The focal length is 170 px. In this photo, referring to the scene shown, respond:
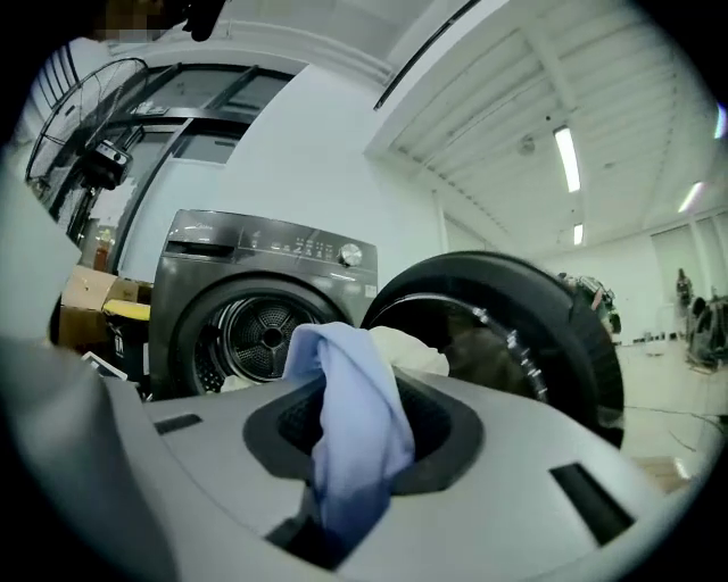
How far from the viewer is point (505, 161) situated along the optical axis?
1.70 metres

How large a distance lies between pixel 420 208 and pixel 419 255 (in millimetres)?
674

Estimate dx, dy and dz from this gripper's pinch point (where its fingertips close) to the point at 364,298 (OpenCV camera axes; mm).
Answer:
(0, -16, 387)

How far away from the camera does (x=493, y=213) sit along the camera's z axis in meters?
2.88

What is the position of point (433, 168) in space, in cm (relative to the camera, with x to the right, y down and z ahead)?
(96.2, -167.8, 210.8)

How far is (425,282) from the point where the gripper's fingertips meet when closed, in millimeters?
163

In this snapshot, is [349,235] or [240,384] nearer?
[240,384]

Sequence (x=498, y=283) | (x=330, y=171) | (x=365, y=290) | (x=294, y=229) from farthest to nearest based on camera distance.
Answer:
(x=330, y=171) > (x=365, y=290) > (x=294, y=229) > (x=498, y=283)

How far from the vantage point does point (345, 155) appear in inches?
61.08

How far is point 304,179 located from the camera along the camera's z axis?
1.28 metres

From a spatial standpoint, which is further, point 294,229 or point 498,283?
point 294,229

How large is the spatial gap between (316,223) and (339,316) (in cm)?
106.0

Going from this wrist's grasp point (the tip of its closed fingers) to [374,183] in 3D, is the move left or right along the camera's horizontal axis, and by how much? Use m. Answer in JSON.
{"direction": "right", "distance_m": 0.091}

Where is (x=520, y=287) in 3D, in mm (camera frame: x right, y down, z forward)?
(142, 1, 128)

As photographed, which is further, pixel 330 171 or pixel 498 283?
pixel 330 171

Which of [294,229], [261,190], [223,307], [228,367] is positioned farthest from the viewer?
[261,190]

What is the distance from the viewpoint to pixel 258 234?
1.220 feet

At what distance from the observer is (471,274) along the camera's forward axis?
17.6cm

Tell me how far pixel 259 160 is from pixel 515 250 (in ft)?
19.94

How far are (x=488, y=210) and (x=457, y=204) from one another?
3.039ft

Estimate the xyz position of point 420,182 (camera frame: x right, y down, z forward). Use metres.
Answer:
(0.740, -1.430, 2.127)

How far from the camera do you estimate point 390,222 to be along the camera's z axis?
5.575 feet

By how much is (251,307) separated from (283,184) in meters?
1.03

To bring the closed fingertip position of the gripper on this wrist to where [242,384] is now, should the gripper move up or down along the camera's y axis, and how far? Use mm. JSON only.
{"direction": "down", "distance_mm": 217}

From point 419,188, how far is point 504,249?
339.4cm

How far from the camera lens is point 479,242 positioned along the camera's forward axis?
3.21 metres

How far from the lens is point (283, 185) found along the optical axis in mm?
1188
